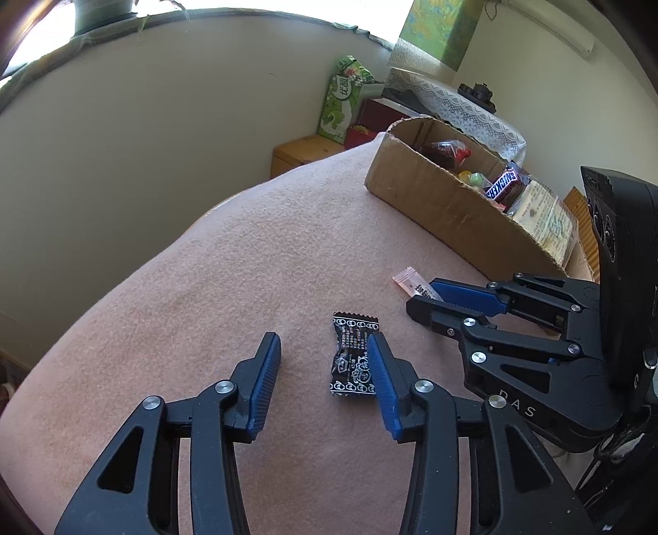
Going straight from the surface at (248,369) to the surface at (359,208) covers 0.16 m.
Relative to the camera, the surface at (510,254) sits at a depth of 0.16 m.
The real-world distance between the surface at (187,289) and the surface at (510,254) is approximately 0.24 m.
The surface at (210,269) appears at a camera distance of 0.15 m.
